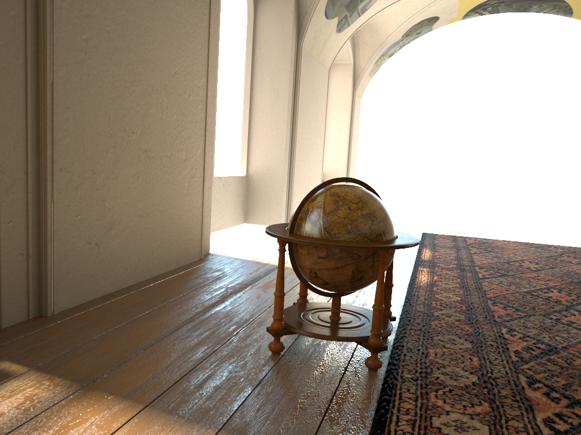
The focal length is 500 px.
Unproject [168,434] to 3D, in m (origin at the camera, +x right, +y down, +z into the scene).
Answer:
(-0.68, 1.16, 2.80)

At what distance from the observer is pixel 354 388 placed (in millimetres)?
3505

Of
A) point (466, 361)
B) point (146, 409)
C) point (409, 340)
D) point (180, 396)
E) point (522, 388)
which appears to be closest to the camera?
point (146, 409)

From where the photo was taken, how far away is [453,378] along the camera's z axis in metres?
3.72

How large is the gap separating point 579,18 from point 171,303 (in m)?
19.1

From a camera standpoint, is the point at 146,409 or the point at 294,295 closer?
the point at 146,409

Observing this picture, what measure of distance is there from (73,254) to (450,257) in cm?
629

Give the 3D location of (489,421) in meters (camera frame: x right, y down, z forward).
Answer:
(1.23, 1.20, 3.10)

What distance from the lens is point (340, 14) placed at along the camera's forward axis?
41.8ft

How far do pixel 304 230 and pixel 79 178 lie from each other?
239 cm

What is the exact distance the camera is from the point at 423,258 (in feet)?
28.2

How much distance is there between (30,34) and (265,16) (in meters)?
7.89

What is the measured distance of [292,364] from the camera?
386 cm

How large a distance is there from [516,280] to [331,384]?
481cm

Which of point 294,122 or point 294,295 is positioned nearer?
point 294,295

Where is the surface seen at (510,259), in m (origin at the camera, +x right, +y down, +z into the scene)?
(3.94, 0.58, 8.99)

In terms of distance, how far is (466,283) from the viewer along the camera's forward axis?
6884 mm

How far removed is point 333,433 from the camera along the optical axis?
292cm

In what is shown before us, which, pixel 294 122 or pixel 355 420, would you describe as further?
pixel 294 122

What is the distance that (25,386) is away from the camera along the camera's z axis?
326cm

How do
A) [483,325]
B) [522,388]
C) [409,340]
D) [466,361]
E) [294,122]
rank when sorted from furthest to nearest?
[294,122]
[483,325]
[409,340]
[466,361]
[522,388]

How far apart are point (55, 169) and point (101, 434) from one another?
8.68ft

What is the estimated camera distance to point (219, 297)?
556 cm
